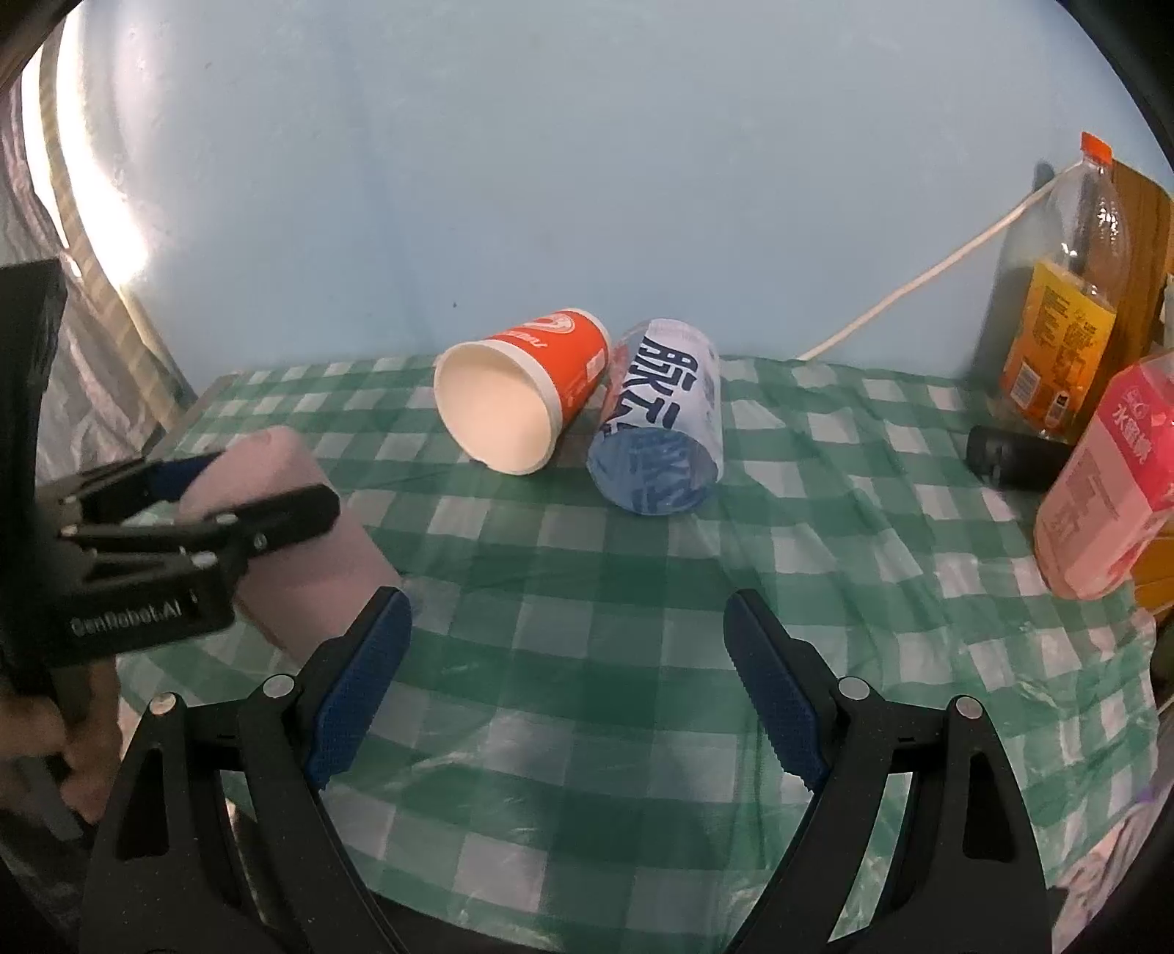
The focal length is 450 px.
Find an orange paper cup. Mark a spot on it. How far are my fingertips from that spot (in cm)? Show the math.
Where the fingertips would meet: at (575, 600), depth ≈ 12.9 cm
Orange paper cup: at (511, 389), depth ≈ 28.2 cm
Forward = object depth − fingertip depth = 28.2 − 12.9 = 15.3 cm
Right of the fingertips ≈ -3.9 cm
Down from the fingertips ≈ -9.1 cm
Straight-line distance = √(forward² + right² + down²) = √(15.3² + (-3.9)² + (-9.1)²) = 18.2 cm
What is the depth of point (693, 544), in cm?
23.2
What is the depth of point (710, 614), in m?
0.203
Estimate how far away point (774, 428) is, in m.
0.285
